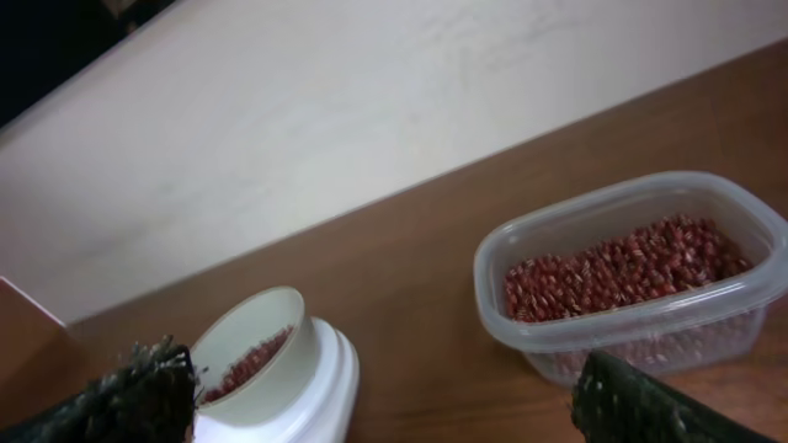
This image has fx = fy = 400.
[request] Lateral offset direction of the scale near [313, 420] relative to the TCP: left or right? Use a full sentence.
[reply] With the gripper as reference, the scale near [313, 420] sits to the left.
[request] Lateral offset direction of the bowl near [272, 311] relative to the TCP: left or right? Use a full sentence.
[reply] With the gripper as reference, the bowl near [272, 311] sits to the left.
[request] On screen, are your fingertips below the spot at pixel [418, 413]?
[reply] No.
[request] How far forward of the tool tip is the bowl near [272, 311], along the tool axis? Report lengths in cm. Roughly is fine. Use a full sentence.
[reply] The fingertips would draw level with the bowl near [272, 311] after a forward move of 23 cm.
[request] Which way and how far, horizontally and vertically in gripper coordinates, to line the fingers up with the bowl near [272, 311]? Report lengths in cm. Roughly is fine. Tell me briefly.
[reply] Shift 11 cm left and 16 cm down.
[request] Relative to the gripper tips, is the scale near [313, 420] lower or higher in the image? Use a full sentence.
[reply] In the image, the scale near [313, 420] appears lower than the gripper tips.
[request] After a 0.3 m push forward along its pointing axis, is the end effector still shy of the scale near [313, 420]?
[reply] no
